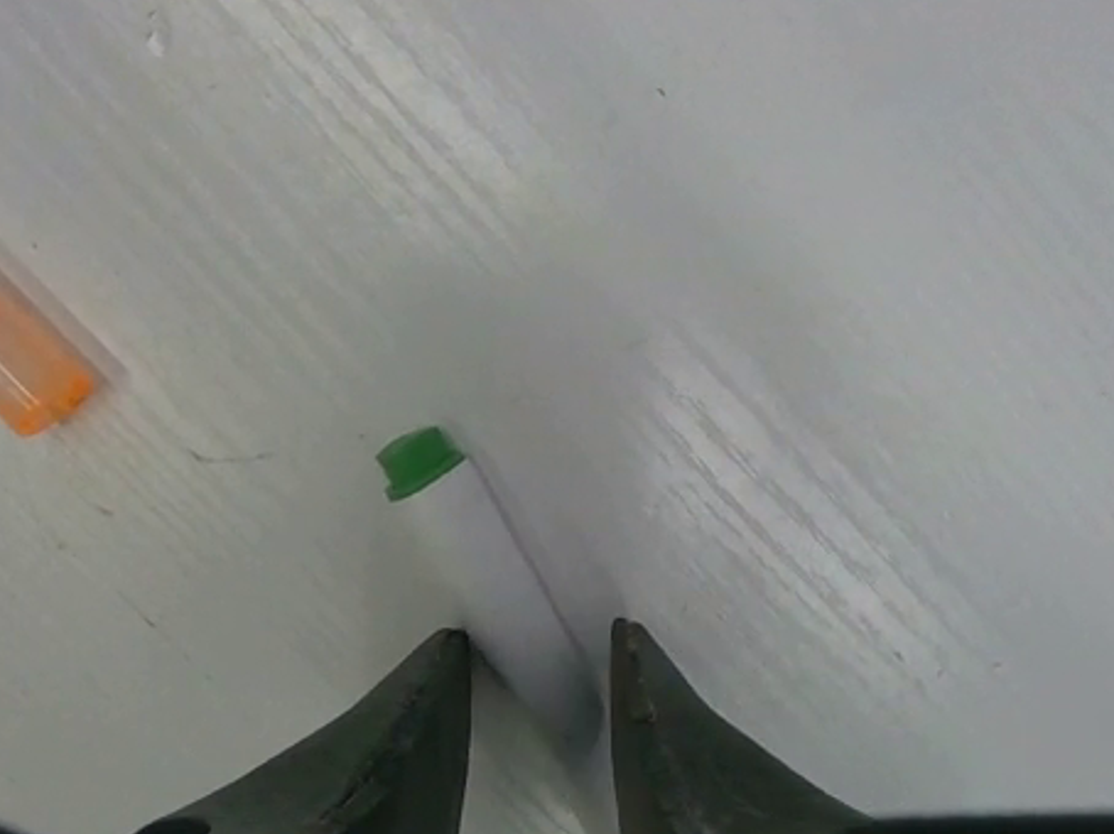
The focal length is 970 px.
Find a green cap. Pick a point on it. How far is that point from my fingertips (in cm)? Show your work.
Where the fingertips would meet: at (539, 645), depth ~ 14.9 cm
Green cap: at (418, 457), depth ~ 14.2 cm
Ahead = object depth - fingertip depth = 14.2 - 14.9 = -0.7 cm
Right of the fingertips ~ -1.8 cm
Down from the fingertips ~ -2.8 cm
Straight-line distance = sqrt(ahead**2 + right**2 + down**2) = sqrt((-0.7)**2 + (-1.8)**2 + (-2.8)**2) = 3.4 cm
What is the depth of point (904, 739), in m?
0.159
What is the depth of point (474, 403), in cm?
14.2
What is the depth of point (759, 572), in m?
0.151
